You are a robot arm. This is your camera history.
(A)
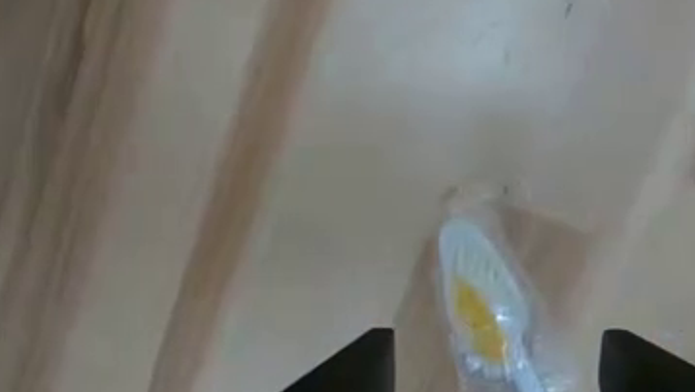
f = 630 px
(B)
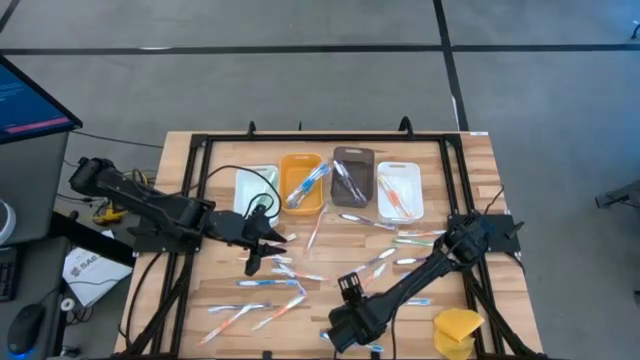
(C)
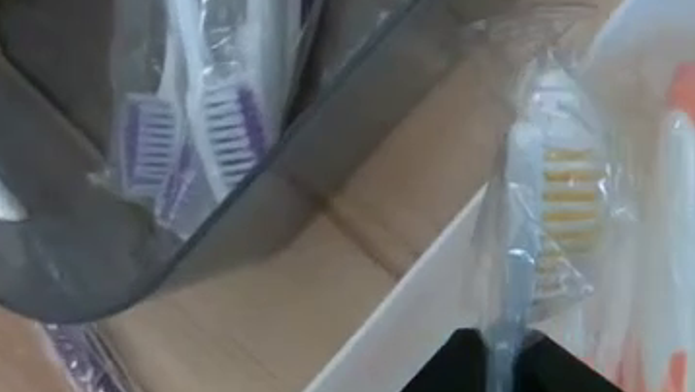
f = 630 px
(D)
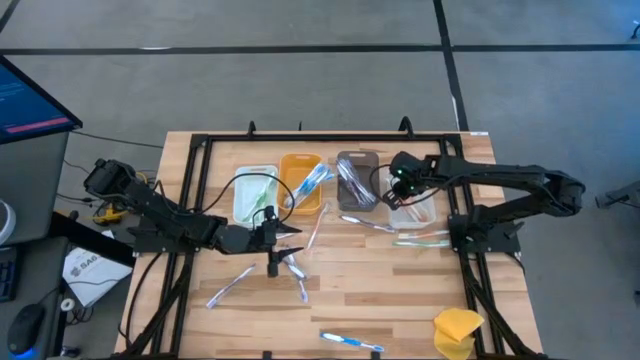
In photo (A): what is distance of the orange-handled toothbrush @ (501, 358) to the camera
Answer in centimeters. 13.9
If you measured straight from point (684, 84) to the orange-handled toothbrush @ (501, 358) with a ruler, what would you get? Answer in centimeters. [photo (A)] 7.3
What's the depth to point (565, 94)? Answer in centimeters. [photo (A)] 12.5
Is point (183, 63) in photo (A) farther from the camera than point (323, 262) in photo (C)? nope
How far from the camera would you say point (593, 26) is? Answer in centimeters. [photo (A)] 12.3
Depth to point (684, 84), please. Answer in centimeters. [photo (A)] 12.8
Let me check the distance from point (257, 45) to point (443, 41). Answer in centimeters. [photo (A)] 3.4
